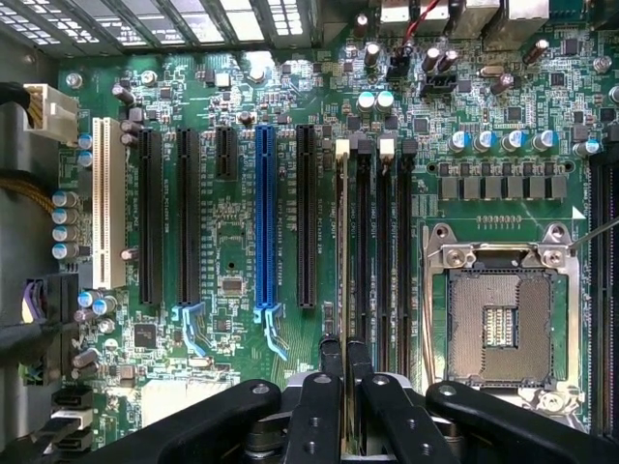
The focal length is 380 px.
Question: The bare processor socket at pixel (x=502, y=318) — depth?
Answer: 18.7cm, roughly.

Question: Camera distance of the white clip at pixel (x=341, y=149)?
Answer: Roughly 17.6cm from the viewpoint.

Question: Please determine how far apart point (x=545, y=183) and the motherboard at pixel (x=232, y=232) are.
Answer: I get 15.6cm.

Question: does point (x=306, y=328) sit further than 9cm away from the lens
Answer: Yep.

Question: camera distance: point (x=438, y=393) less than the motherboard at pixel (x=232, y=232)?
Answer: Yep.

